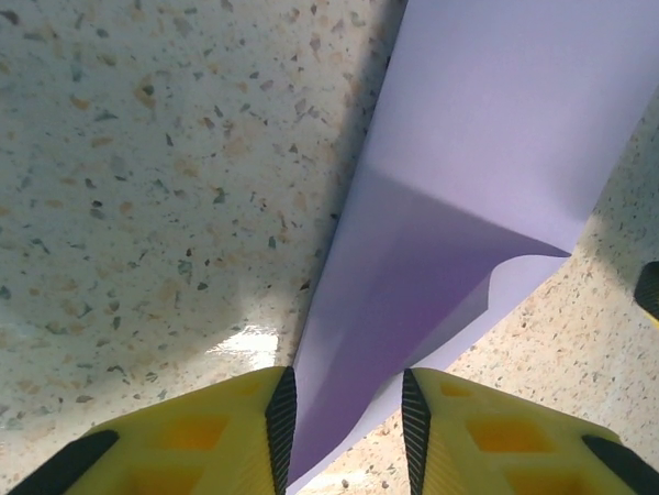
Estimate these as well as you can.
Input: lateral delta fingertips to the paper near (507,111)
(A) left: 1.8 inches (B) right: 1.8 inches
Output: (B)
Input: wrist camera vertical offset from the tool axis to the paper near (507,111)
(A) down: 1.8 inches (B) up: 1.8 inches
Output: (B)
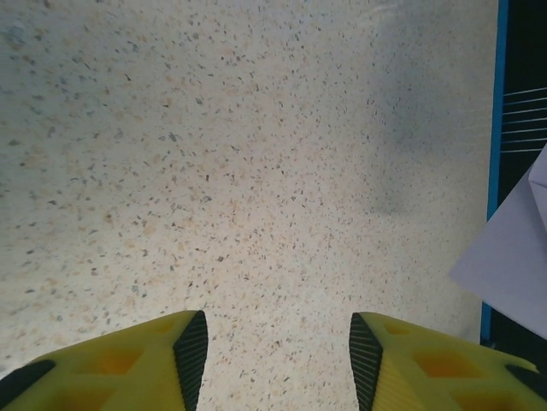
Input: lateral delta fingertips to the paper plane near (513,258)
(A) left: 5.8 inches (B) right: 5.8 inches
Output: (B)
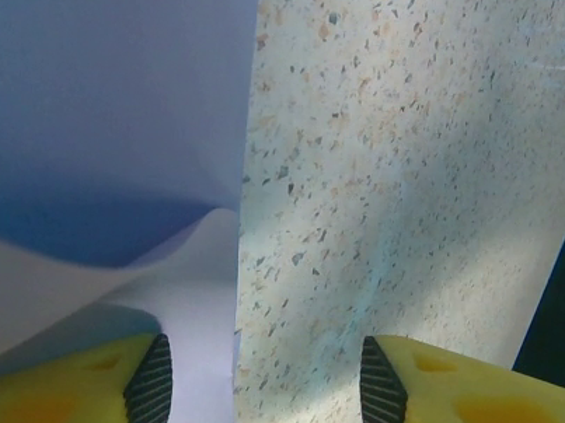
Input: lateral delta fingertips to the paper near (32,37)
(A) left: 1.1 inches (B) right: 1.1 inches
Output: (A)
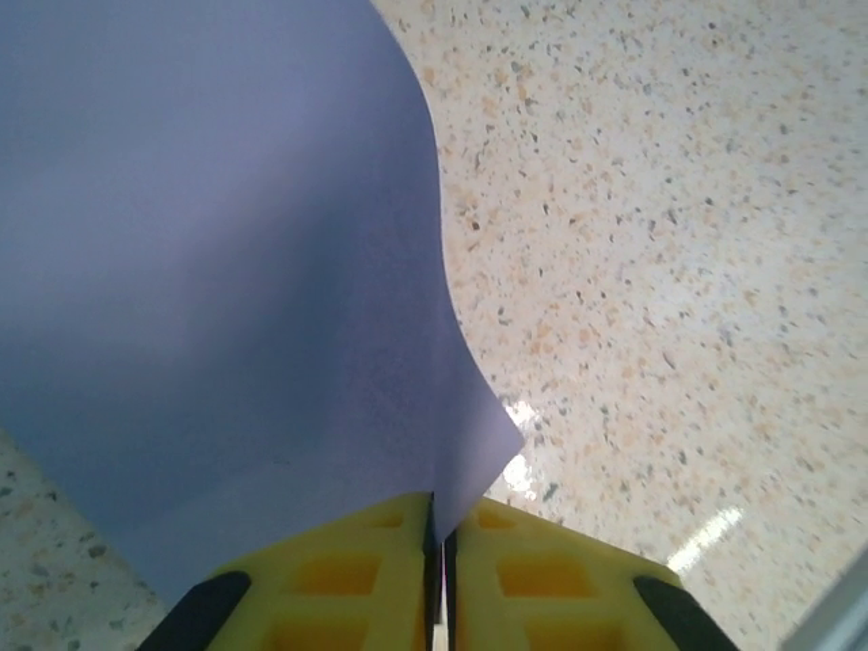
Input: lateral delta fingertips to the paper near (219,271)
(A) right: 1.7 inches (B) left: 1.7 inches
Output: (B)
